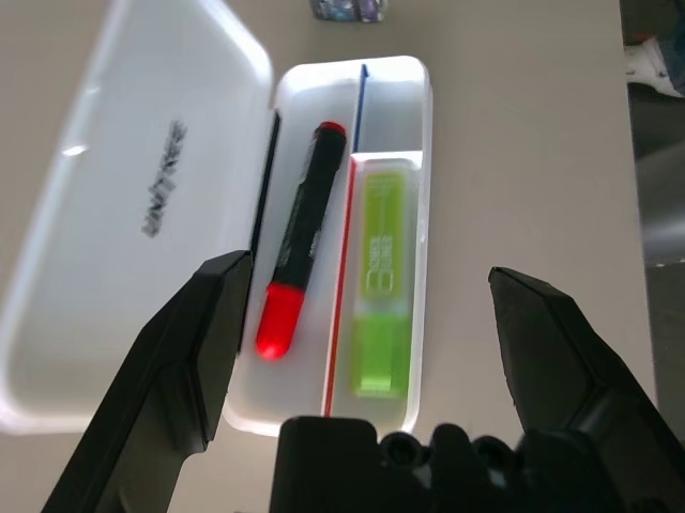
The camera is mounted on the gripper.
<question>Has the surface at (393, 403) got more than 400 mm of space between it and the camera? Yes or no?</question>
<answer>no</answer>
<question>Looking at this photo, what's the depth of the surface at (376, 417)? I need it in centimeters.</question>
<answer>The surface at (376, 417) sits about 18.2 cm away.</answer>
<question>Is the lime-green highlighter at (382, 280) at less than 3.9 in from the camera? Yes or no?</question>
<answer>no</answer>
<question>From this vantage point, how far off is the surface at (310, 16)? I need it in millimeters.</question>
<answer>287 mm from the camera.</answer>
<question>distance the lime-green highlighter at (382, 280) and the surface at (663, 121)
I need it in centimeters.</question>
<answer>The distance is about 110.8 cm.</answer>
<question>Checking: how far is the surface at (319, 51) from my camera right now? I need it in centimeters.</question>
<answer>Approximately 27.4 cm.</answer>
